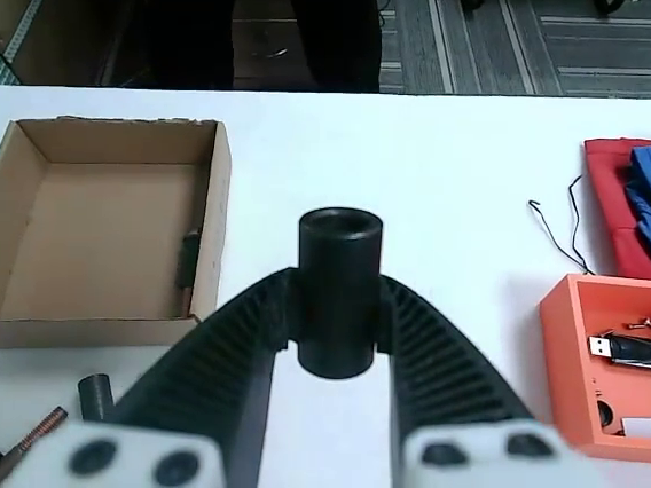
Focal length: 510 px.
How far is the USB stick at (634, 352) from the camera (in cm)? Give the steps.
True size ≈ 1.9 cm
Edge pixels: (632, 365), (637, 336)
Size in pixels = sqrt((637 - 632)^2 + (365 - 336)^2) = 29 px
Distance from the camera = focal length * true size / size in pixels = 510 * 1.9 / 29 = 33.4 cm
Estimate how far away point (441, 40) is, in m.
1.428
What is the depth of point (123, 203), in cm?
39.2
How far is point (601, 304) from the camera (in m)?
0.346
